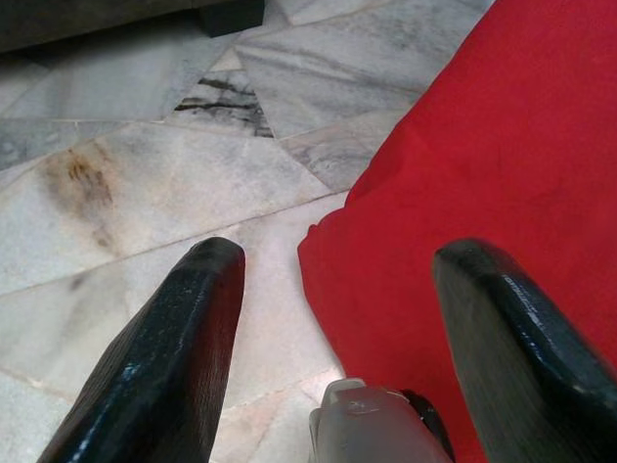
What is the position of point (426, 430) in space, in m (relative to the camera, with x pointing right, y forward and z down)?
(0.065, 0.215, 0.109)

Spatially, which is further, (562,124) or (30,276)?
(30,276)

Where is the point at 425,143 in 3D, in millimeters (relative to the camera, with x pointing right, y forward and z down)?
(104, 349, -78)

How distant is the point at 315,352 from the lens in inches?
21.18

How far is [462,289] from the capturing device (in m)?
0.084

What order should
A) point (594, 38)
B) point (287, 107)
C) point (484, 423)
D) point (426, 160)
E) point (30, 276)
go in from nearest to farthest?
point (484, 423) < point (594, 38) < point (426, 160) < point (30, 276) < point (287, 107)

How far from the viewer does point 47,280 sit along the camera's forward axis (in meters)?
0.589

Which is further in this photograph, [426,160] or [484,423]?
[426,160]

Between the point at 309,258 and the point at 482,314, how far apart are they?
17.77 inches

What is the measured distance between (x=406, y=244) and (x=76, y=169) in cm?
58.7

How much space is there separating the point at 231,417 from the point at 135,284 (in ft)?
0.782

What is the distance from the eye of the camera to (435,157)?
340 millimetres

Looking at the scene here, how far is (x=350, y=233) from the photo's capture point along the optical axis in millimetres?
437

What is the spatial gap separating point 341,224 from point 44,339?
17.57 inches

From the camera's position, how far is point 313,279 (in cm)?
53.1

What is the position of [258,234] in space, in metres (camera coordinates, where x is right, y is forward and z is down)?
(-0.078, 0.619, 0.005)

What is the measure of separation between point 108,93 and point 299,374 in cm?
63.4

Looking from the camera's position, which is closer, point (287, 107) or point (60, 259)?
point (60, 259)

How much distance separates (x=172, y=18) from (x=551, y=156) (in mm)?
843

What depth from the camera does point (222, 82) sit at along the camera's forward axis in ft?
2.511

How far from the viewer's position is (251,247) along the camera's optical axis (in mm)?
611

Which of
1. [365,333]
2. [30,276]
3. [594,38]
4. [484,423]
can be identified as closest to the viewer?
[484,423]

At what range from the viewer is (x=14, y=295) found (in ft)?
1.898
